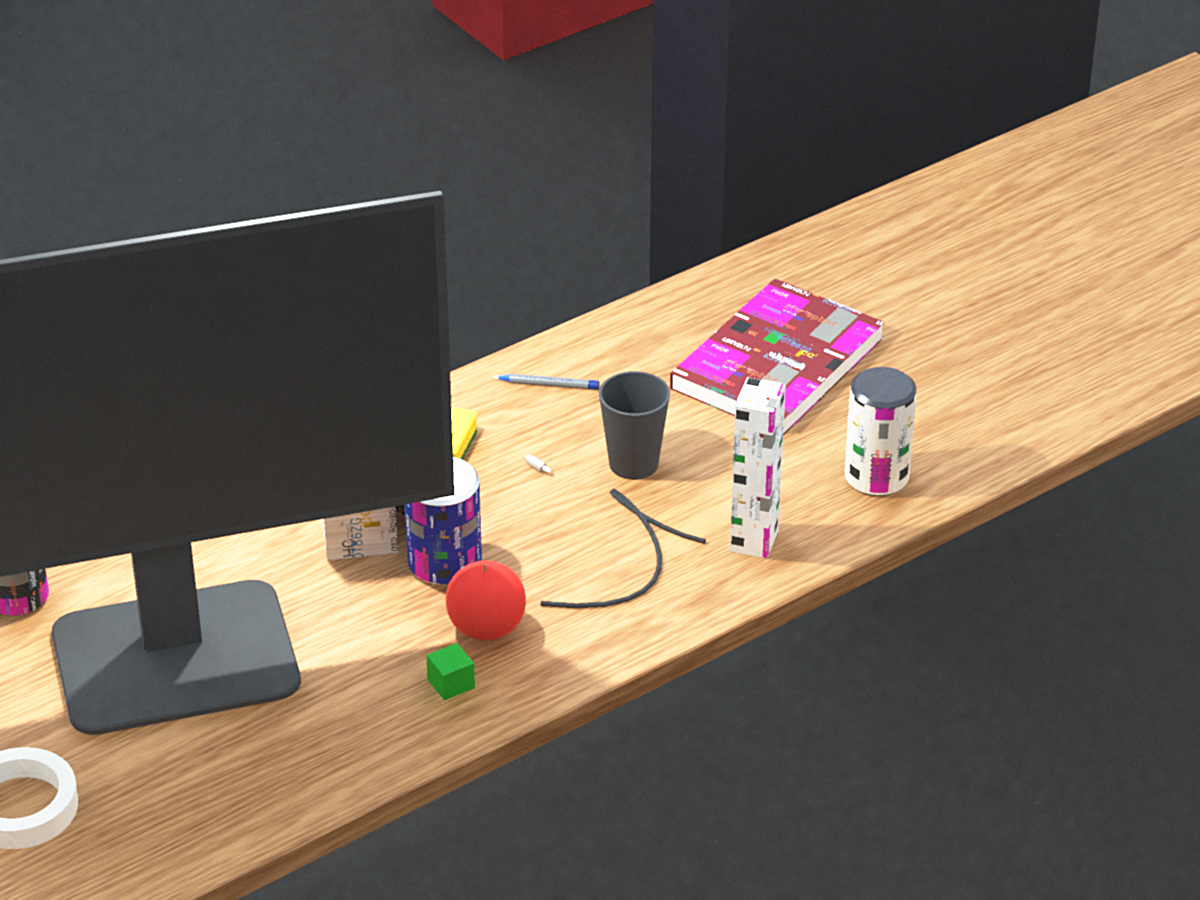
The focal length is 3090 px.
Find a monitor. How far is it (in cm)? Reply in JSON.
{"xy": [214, 430], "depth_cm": 279.7}
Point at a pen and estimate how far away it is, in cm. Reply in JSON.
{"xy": [550, 381], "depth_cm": 328.2}
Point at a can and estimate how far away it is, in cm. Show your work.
Pixel: (880, 431)
Edge pixels: (876, 495), (885, 367)
Size in pixels = sqrt((885 - 876)^2 + (495 - 367)^2) = 128 px
Physical size ≈ 13.4 cm
Distance = focal length * physical size / size in pixels = 3090 * 13.4 / 128 = 323.5 cm
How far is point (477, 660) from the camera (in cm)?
295.9
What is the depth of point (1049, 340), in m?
3.35
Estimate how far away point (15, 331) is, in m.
2.67
